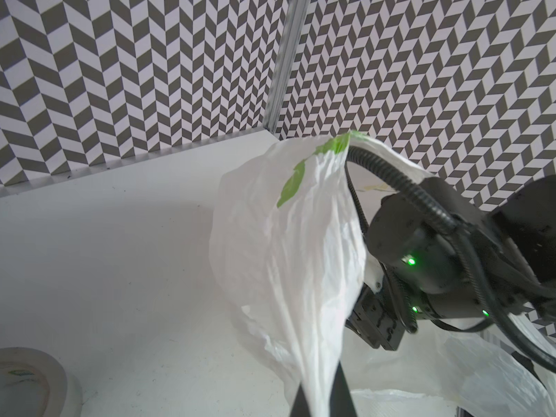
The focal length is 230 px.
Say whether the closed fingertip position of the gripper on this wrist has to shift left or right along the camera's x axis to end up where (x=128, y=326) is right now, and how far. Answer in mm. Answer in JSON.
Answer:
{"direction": "left", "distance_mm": 193}

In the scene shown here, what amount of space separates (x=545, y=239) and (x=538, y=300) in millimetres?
38

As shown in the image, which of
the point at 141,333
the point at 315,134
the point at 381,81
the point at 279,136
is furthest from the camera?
the point at 279,136

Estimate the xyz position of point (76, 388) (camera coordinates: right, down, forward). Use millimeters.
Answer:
(-190, 161, 242)

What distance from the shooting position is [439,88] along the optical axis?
0.476 m

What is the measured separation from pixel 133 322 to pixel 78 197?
21.2 centimetres

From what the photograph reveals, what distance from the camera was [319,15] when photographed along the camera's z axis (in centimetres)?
57.1

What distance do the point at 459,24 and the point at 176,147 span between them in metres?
0.619

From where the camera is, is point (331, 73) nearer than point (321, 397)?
No

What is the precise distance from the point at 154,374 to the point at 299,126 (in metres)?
0.636

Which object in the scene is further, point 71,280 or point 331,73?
point 331,73

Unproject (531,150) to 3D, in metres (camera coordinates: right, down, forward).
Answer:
(0.526, -0.117, 0.416)

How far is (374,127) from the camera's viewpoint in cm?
58.7

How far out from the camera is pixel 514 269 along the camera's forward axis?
124 millimetres

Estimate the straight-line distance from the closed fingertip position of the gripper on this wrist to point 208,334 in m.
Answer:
0.271

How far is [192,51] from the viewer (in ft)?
1.553

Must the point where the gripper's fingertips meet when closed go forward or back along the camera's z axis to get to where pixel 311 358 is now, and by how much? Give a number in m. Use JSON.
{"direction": "back", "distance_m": 0.017}

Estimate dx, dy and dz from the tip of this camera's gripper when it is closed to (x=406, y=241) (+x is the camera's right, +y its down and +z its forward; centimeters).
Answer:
(7.6, -3.6, 6.1)

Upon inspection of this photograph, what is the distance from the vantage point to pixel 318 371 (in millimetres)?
71

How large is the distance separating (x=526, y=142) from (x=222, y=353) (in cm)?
67.2

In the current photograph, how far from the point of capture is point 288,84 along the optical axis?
68.7cm

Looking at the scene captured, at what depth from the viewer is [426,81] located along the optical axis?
1.592 ft

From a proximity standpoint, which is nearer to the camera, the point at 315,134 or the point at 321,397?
the point at 321,397

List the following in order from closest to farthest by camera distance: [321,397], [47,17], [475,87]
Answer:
[321,397] → [47,17] → [475,87]

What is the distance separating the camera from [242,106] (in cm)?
64.1

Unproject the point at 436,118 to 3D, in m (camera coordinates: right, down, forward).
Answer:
(0.365, -0.194, 0.498)

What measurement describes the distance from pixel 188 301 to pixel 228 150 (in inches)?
13.98
